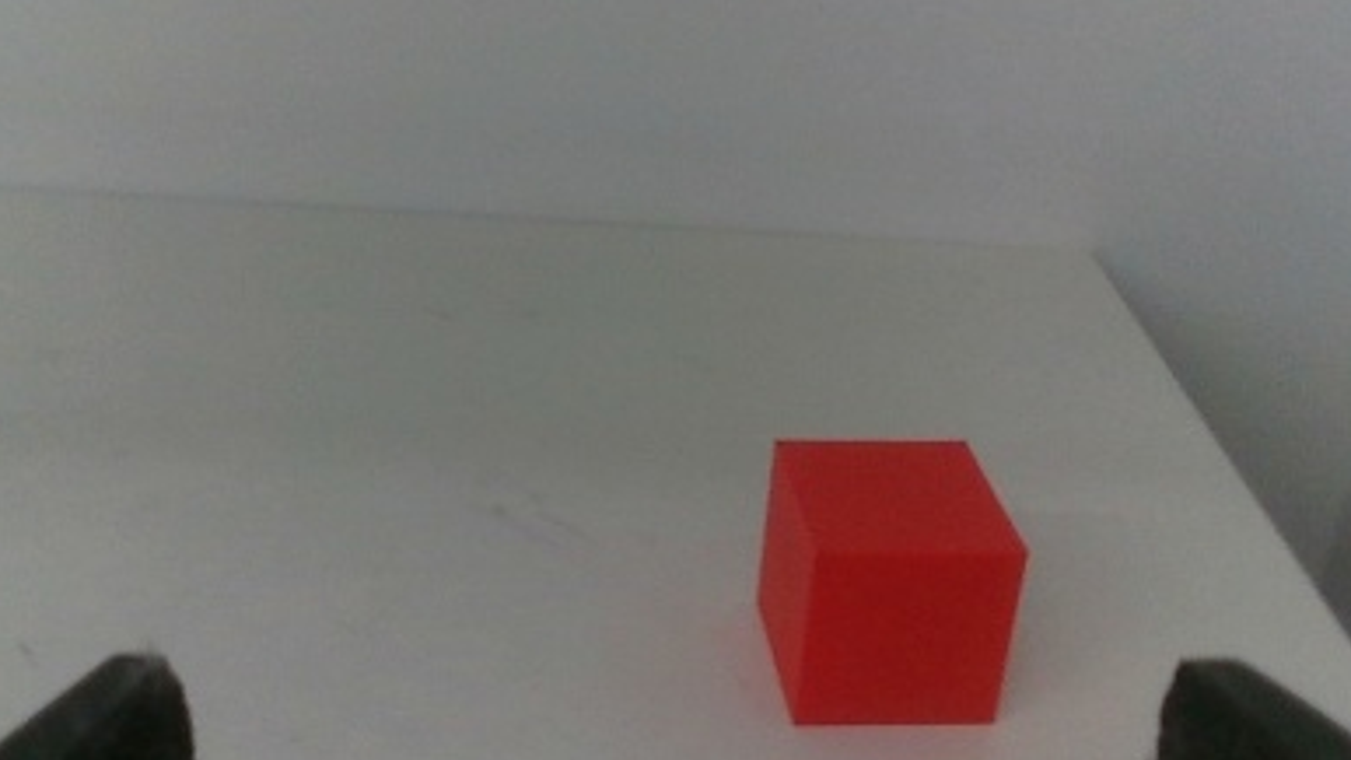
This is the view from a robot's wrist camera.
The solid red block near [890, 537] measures 6.5 cm across.
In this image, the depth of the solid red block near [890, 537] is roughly 35.6 cm.
